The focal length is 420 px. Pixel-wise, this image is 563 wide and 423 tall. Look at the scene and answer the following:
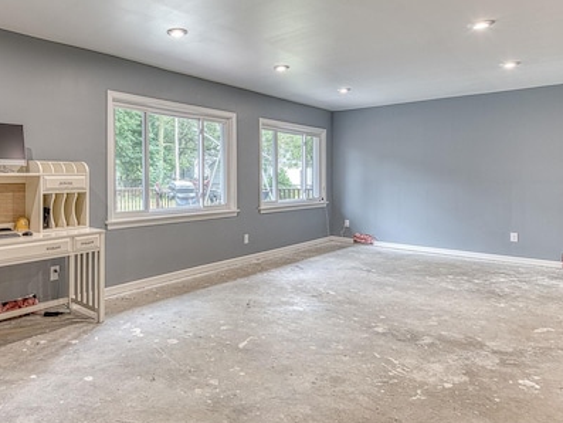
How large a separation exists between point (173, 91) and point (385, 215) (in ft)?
14.4

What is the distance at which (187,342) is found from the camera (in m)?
3.15

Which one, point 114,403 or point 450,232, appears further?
point 450,232

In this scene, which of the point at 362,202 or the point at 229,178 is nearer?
the point at 229,178

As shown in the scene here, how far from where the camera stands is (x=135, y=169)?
454 cm

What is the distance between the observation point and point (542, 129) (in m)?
6.19

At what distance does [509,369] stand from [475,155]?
14.5 ft

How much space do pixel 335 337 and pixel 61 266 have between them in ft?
8.20

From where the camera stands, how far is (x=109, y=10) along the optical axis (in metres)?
2.96

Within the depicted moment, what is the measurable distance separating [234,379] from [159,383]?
451 millimetres

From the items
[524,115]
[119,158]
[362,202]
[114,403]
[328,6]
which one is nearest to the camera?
[114,403]

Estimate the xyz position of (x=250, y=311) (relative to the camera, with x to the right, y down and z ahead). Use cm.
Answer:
(-31, 90, 393)

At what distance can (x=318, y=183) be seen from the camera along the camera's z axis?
7.89 m

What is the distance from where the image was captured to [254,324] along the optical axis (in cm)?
360

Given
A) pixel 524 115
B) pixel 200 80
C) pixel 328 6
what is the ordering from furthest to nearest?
pixel 524 115, pixel 200 80, pixel 328 6

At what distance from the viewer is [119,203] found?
439 cm

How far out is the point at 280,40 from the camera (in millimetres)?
3771

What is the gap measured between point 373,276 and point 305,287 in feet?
3.44

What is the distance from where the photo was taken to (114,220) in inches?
166

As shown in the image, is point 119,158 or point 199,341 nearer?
point 199,341

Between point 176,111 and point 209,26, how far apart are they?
1.72 meters

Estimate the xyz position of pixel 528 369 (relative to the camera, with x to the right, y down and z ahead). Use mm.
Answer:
(1543, 990, 2968)

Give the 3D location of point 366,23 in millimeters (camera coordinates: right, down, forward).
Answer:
(677, -1535, 3430)
